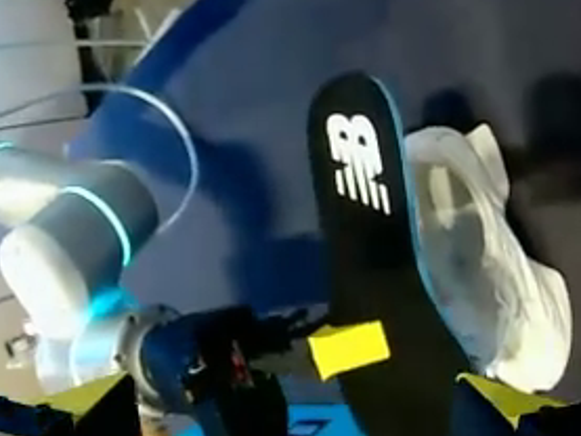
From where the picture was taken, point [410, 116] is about 45.3 cm away.
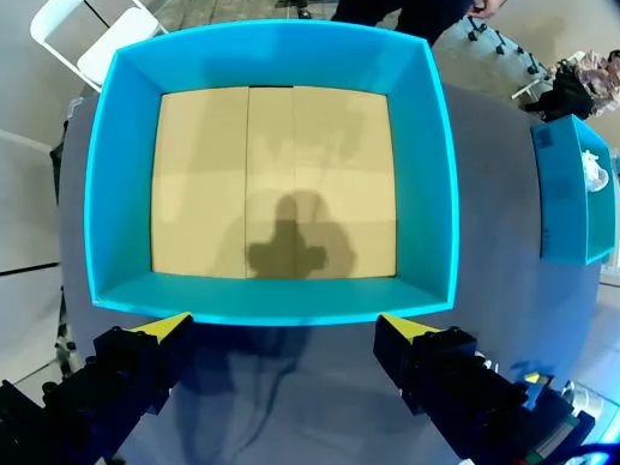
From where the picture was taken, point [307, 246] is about 34.3 cm away.
